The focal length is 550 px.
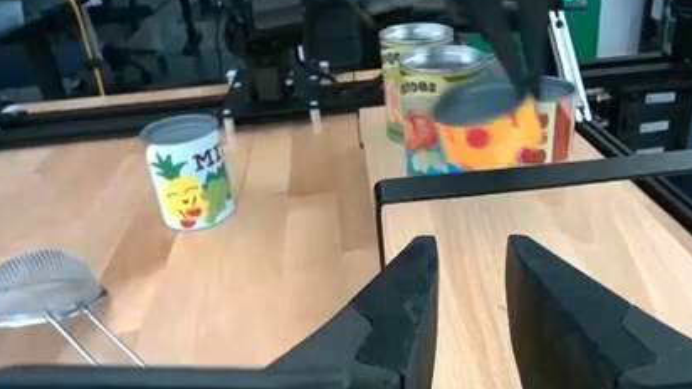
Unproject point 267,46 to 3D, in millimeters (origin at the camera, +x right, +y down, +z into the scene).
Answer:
(-92, -180, 663)

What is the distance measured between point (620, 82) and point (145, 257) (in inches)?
24.50

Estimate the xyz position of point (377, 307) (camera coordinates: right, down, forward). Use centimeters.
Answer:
(0.4, 1.5, 7.4)

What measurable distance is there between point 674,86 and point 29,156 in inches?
32.94

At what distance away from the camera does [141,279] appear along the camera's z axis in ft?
1.469

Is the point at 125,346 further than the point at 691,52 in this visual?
No

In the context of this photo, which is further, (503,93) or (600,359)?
(503,93)

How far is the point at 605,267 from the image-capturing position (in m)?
0.323

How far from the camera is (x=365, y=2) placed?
1.044ft

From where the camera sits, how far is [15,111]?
0.783 m

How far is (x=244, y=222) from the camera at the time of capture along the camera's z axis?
50.7cm

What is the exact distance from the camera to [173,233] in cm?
50.3

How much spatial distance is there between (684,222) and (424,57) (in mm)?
262

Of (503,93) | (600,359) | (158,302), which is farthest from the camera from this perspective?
(158,302)

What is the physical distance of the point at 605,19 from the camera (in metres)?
3.225

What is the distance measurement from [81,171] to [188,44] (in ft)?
10.499

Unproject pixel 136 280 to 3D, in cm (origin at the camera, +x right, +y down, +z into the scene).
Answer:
(-15.9, 6.6, 44.9)

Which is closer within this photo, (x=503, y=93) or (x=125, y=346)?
(x=503, y=93)

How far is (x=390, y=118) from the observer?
1.687 feet

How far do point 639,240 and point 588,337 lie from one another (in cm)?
32.3

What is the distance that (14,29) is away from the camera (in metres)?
1.855

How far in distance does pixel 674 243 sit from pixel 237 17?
0.527m

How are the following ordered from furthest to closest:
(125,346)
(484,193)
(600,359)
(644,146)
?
(644,146)
(125,346)
(484,193)
(600,359)
